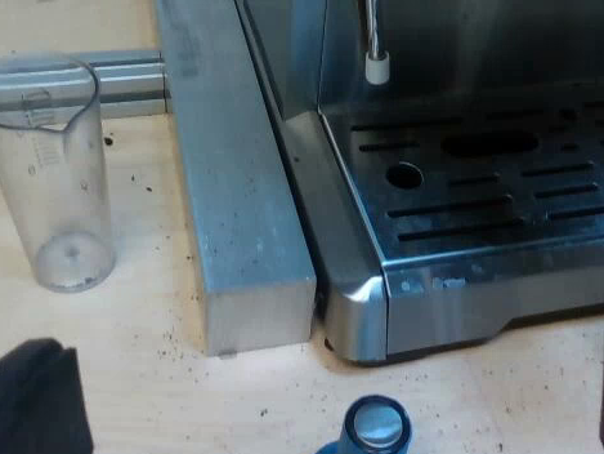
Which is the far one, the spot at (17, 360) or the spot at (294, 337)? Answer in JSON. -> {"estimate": "spot at (294, 337)"}
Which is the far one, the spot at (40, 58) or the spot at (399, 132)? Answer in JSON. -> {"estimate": "spot at (399, 132)"}
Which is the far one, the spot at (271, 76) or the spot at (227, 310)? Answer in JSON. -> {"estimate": "spot at (271, 76)"}
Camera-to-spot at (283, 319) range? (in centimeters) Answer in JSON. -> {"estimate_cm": 36.6}
